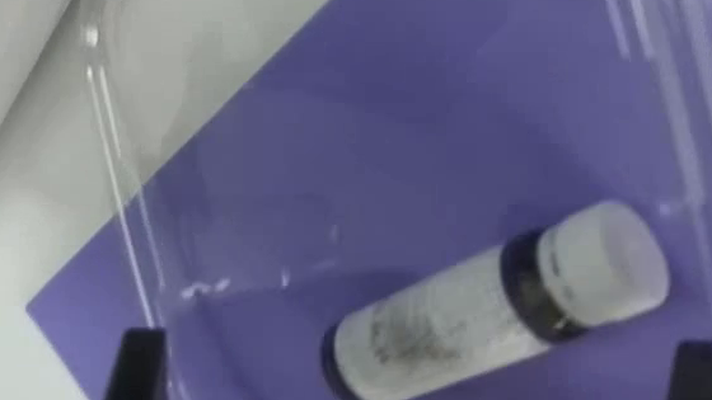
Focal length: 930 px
### Planning a pinch grasp on the bottle cap located at (602, 263): how wide is it? Give it in centimetres.
2.3

### The lid located at (398, 37) and the bottle cap located at (602, 263): which one is nearer to the camera?
bottle cap

